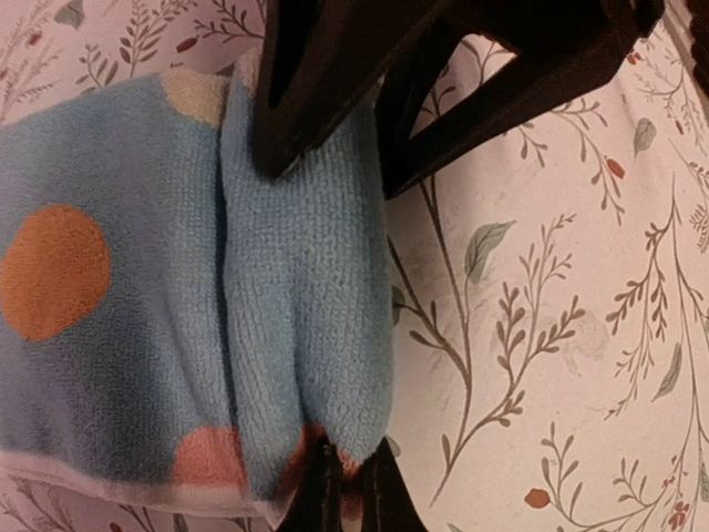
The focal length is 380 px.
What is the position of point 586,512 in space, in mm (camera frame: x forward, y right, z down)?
(103, 90, 97)

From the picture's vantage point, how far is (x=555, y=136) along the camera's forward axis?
129 mm

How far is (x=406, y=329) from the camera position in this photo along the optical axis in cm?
11.3

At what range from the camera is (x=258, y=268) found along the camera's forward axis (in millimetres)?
85

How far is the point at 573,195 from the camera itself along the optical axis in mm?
125

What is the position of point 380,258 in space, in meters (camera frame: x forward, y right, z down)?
(0.090, 0.007, 0.000)

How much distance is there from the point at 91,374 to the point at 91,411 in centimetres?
1.2

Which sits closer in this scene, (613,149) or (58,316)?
(58,316)

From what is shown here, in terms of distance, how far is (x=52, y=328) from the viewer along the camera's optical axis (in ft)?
0.308

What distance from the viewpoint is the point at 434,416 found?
0.108 meters

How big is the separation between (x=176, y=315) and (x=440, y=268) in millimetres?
79

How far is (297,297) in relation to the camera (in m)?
0.084

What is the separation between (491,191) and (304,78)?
80 millimetres

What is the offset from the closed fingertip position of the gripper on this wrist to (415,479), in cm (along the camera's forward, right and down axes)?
(1.1, 2.0, 1.7)

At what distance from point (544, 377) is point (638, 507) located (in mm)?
86

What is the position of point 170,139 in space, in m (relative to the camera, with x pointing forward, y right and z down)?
(0.100, -0.054, -0.036)

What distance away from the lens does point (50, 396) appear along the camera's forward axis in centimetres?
9.0

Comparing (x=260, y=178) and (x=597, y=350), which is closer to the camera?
(x=260, y=178)

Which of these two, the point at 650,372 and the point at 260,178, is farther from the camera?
the point at 650,372

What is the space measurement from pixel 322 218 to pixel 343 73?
3.4 cm

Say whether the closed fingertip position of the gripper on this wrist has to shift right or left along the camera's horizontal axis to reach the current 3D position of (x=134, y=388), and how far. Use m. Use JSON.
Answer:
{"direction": "left", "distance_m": 0.063}

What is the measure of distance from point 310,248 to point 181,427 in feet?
0.205

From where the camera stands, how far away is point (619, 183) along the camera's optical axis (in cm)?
12.8

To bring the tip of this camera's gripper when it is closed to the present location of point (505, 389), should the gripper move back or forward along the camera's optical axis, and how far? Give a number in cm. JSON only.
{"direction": "forward", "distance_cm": 1.7}

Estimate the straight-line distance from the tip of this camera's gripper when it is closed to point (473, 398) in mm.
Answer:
42
